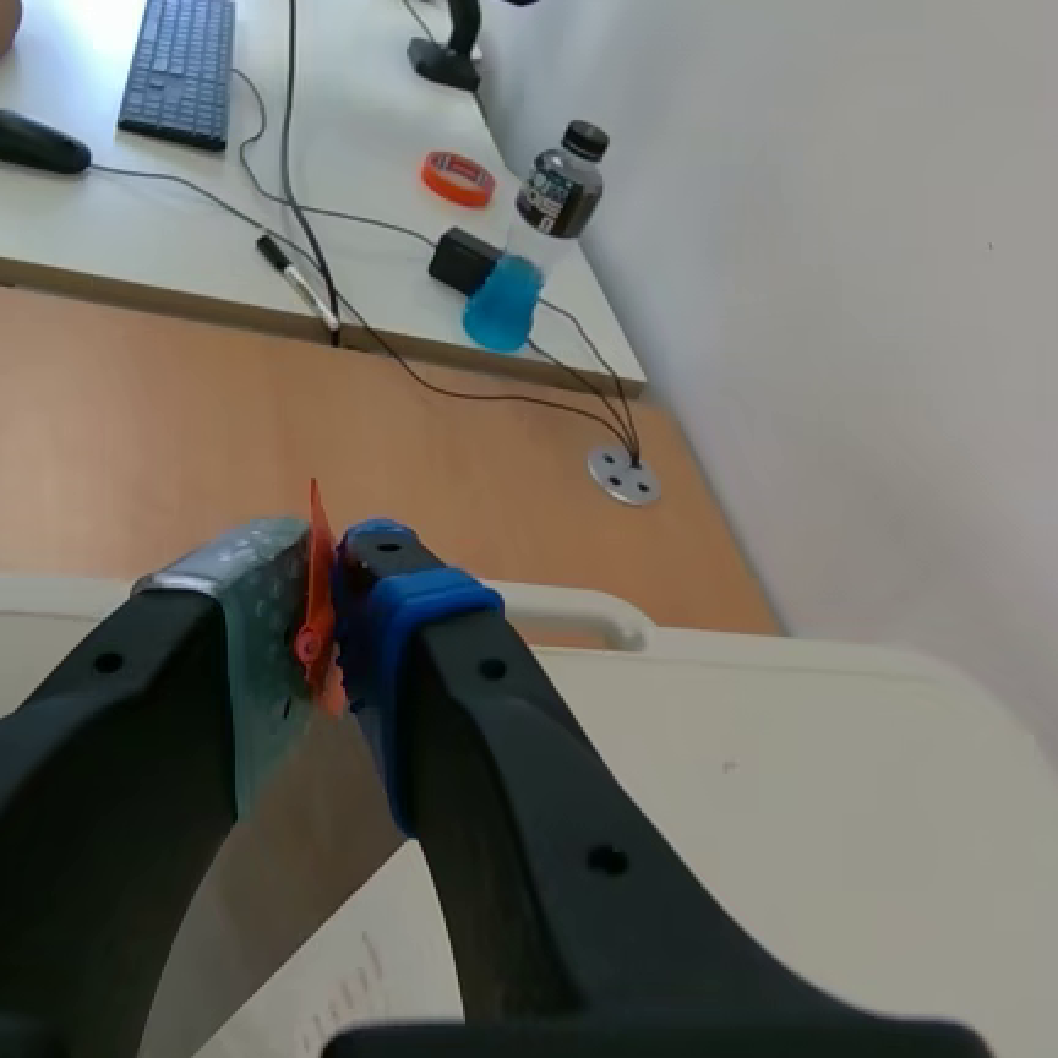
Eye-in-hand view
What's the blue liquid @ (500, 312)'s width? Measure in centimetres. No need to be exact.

6 cm

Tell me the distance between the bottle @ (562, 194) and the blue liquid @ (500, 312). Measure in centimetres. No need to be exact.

14 cm

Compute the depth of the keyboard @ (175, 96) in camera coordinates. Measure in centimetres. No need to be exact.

103 cm

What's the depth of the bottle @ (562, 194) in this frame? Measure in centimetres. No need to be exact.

83 cm

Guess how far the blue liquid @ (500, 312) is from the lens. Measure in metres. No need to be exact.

0.93 m

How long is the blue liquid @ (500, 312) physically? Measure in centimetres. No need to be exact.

9 cm

